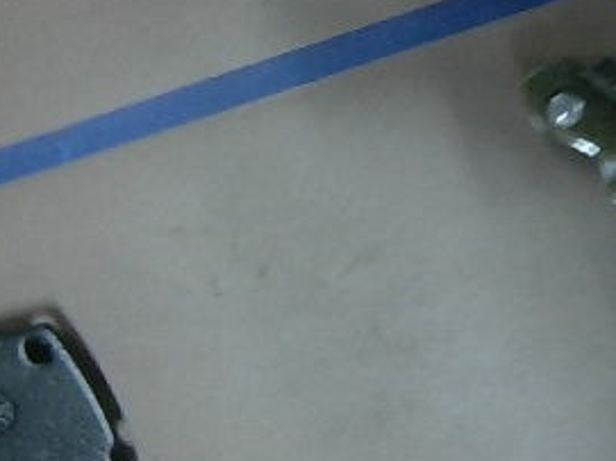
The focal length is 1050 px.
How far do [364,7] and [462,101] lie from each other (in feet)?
0.12

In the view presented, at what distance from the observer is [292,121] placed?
0.984ft

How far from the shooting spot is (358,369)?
12.61 inches

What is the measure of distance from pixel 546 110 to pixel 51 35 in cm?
13.7

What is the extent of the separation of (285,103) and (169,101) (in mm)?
32

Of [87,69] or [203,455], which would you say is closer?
[87,69]

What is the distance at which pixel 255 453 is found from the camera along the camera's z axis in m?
0.33

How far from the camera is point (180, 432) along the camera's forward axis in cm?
33.2

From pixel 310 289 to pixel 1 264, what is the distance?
0.09 meters

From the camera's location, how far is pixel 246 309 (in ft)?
1.04

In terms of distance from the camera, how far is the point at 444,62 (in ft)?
0.95

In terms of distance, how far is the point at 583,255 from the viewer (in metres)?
0.30

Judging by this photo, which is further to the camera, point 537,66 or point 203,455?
point 203,455

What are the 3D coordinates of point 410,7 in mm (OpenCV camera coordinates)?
(28, -61, 287)

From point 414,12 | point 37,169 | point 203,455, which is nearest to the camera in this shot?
point 414,12

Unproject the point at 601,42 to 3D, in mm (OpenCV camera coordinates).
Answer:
(81, -53, 284)

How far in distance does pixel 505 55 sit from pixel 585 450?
4.93 inches

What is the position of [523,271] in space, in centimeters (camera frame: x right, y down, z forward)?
(6.3, 1.2, 30.6)

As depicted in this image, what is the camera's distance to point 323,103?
0.30 meters

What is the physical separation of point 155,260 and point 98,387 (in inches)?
1.74

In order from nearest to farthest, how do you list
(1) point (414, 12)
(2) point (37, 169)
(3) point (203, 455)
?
1. (1) point (414, 12)
2. (2) point (37, 169)
3. (3) point (203, 455)

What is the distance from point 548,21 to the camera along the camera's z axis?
284 mm
